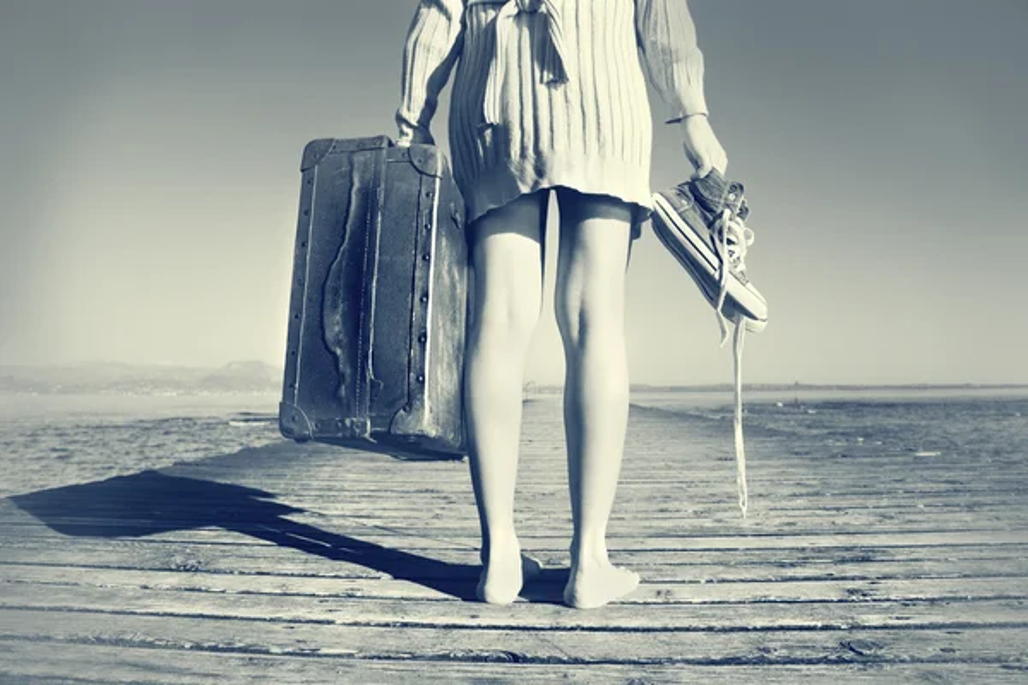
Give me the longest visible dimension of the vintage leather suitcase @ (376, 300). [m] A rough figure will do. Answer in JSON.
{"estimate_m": 0.5}
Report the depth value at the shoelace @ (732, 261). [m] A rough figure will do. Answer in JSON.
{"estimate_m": 1.6}
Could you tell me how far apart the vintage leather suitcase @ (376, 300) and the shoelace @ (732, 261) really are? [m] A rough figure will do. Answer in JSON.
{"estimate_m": 0.6}
